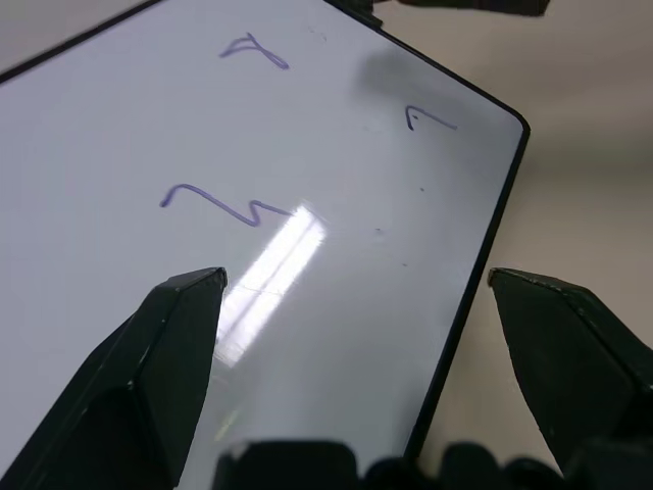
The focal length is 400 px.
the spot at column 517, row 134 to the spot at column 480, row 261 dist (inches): 3.9
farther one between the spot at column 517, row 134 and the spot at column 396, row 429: spot at column 517, row 134
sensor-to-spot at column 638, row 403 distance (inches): 2.3
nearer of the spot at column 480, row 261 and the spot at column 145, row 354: spot at column 145, row 354
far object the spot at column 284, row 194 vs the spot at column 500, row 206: spot at column 500, row 206
